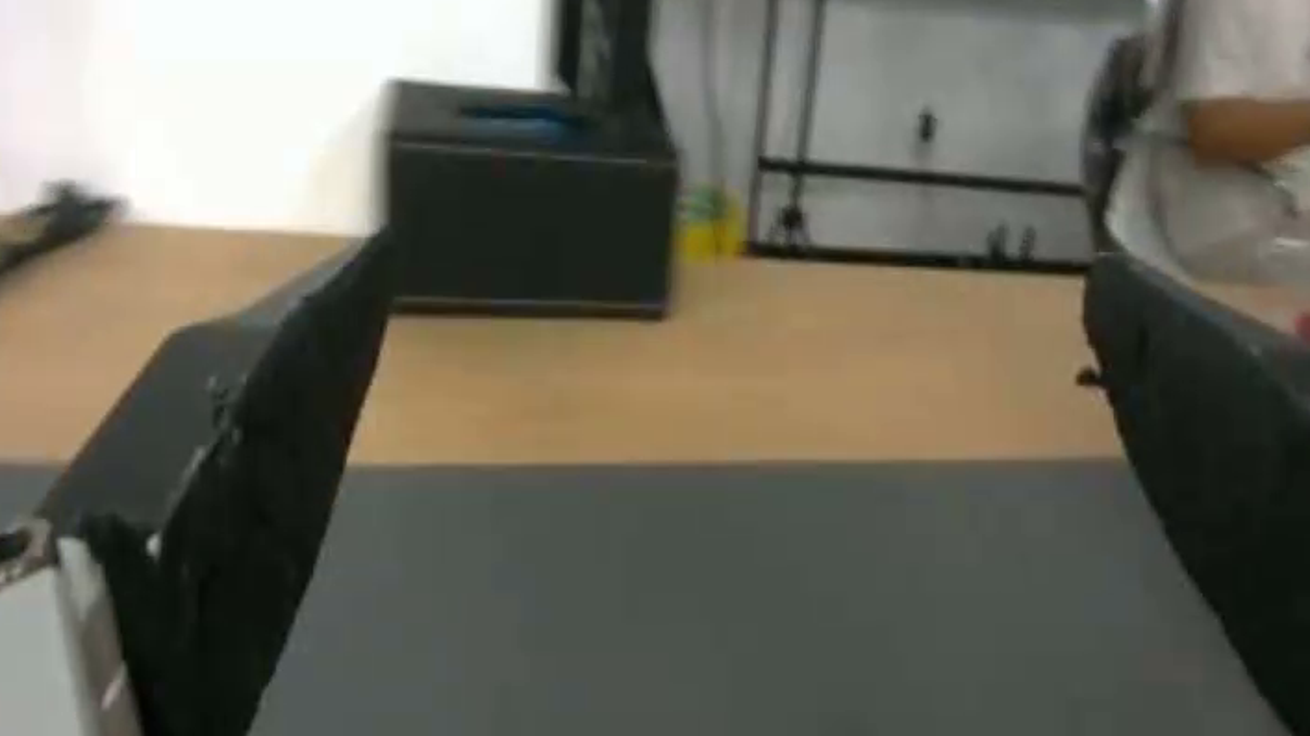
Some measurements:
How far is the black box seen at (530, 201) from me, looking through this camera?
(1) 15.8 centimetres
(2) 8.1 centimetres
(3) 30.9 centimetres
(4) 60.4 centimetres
(4) 60.4 centimetres
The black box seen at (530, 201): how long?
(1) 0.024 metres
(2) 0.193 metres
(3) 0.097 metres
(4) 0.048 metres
(2) 0.193 metres
